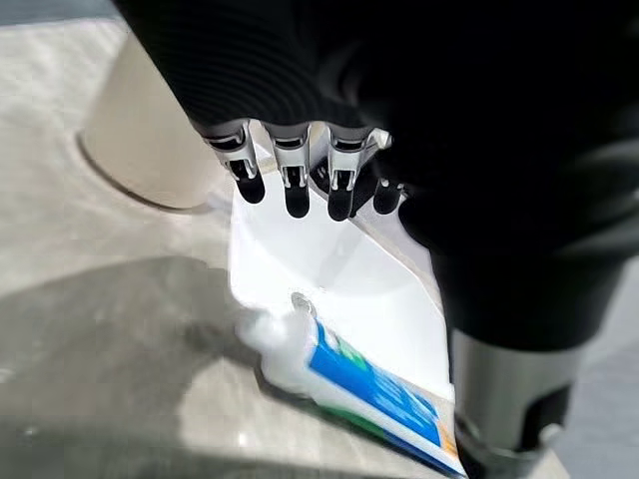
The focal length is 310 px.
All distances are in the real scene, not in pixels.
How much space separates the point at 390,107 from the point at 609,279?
5.5cm

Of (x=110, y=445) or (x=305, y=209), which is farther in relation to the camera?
(x=305, y=209)

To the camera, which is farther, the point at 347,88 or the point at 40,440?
the point at 40,440

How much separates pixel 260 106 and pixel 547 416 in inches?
4.28

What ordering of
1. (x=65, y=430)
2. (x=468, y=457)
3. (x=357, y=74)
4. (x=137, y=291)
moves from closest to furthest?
1. (x=357, y=74)
2. (x=468, y=457)
3. (x=65, y=430)
4. (x=137, y=291)

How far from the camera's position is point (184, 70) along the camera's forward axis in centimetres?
7.7

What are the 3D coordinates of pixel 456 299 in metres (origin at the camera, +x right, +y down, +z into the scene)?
(0.030, 0.010, 0.072)

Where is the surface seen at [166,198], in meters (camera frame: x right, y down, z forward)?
(-0.104, -0.039, 0.205)

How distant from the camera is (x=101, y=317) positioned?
0.484ft

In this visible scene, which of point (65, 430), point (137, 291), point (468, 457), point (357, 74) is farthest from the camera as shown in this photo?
point (137, 291)

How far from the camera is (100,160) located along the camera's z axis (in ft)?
0.620

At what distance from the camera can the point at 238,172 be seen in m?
0.153

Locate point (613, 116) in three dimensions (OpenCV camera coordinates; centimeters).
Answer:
(4.5, -2.2, 4.9)

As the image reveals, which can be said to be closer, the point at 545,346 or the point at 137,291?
the point at 545,346

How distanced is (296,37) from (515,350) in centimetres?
8.0

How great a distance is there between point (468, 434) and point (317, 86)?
0.328ft

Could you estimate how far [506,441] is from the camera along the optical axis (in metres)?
0.082

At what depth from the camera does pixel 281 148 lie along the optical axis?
144mm

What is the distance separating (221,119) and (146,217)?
0.421 ft

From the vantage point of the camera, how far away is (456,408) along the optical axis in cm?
9.2

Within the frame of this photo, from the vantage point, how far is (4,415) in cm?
11.1

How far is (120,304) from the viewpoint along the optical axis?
0.507 feet

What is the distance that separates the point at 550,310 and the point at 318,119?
72 mm
